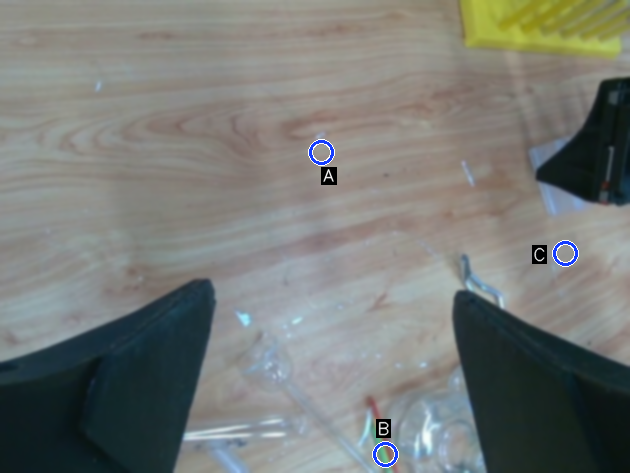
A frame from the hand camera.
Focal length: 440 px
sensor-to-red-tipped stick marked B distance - 36 cm.
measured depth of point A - 36 cm.
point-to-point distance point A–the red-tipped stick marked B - 26 cm.
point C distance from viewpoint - 46 cm.
